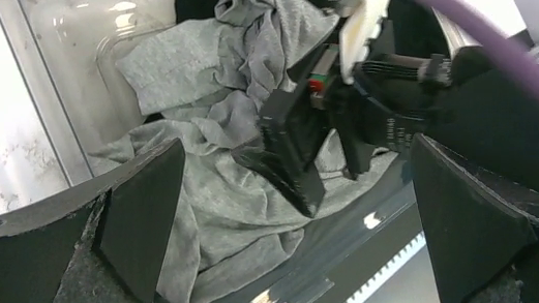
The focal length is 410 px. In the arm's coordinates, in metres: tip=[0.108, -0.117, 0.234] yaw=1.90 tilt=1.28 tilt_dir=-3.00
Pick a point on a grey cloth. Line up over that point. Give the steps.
Grey cloth: at (205, 73)
Going straight down, the gripper lands at: (154, 202)
Error right in the image ~ 0.020 m
Error up in the image ~ 0.102 m
Image right, in the arm's axes = (cos(yaw), sin(yaw)) = (cos(1.90), sin(1.90)) = (-0.323, 0.946)
Image up, in the arm's axes = (-sin(yaw), cos(yaw)) = (-0.946, -0.323)
Move = error right * image right + error up * image up = 0.020 * (-0.323, 0.946) + 0.102 * (-0.946, -0.323) = (-0.103, -0.014) m
Target = tip + move = (0.108, -0.117) + (-0.103, -0.014) = (0.005, -0.131) m
Length of the move = sqrt((-0.103)**2 + (-0.014)**2) = 0.104 m
Lined up already (within 0.02 m)? 0.104 >= 0.02, so no
